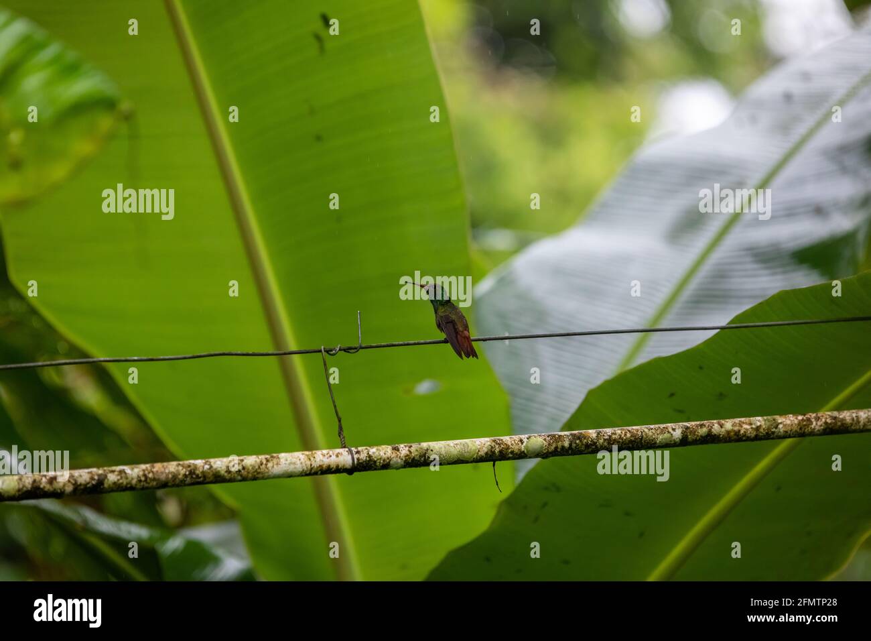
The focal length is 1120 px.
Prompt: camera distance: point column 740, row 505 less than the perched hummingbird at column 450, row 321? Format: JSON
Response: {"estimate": false}

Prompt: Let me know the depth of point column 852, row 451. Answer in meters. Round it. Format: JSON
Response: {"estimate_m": 1.3}

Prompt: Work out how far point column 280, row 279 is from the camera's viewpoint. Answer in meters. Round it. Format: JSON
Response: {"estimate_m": 1.4}

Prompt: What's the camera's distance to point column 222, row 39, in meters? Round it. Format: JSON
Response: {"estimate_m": 1.4}

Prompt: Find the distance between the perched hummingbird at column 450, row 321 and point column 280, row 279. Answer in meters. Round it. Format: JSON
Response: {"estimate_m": 0.3}

